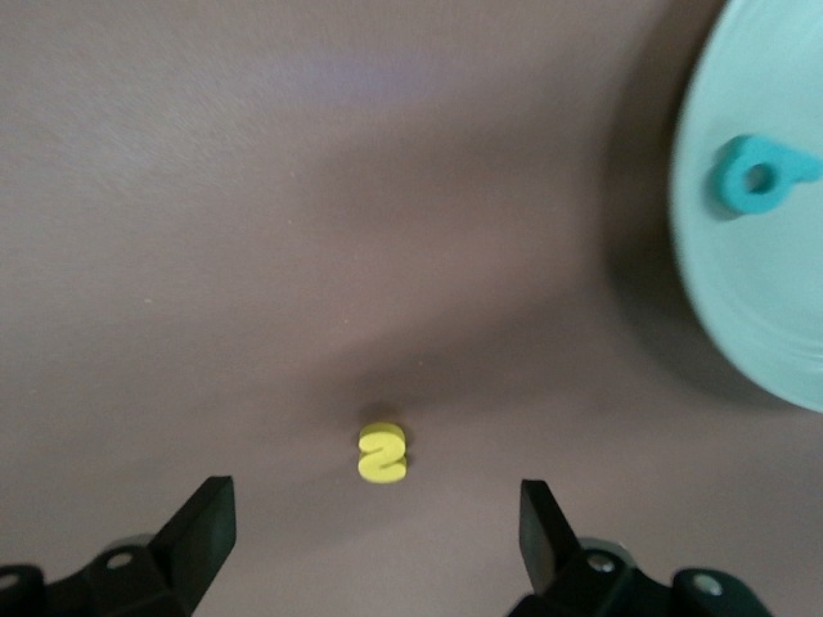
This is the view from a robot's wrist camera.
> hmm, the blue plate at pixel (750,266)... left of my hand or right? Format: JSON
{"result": "right"}
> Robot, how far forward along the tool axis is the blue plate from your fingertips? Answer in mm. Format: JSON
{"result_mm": 28}
